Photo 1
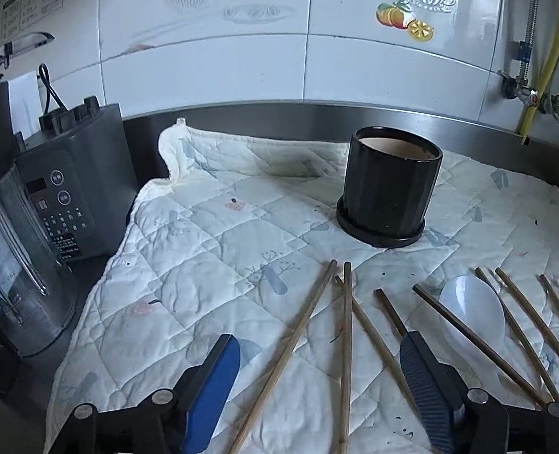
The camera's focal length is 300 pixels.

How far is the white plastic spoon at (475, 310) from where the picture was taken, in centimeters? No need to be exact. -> 23
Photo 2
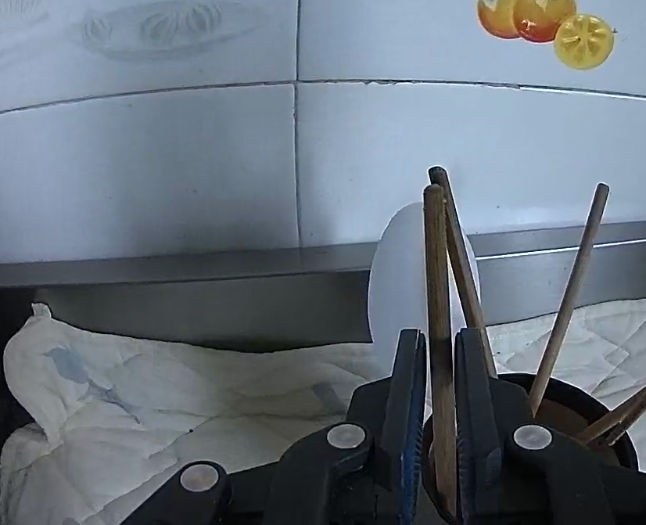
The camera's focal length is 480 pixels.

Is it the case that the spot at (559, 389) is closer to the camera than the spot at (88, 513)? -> Yes.
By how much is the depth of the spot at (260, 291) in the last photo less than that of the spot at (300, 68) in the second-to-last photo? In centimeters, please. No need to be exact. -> 10
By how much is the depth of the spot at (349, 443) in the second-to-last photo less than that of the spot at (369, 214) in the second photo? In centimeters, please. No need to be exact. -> 16
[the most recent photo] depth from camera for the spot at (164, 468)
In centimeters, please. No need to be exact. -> 30
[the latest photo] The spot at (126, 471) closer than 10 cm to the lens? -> No.
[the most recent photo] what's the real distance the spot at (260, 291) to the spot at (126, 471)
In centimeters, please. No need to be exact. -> 17
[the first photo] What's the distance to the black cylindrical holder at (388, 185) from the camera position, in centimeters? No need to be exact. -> 29
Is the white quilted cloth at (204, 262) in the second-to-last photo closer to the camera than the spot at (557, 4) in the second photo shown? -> No.
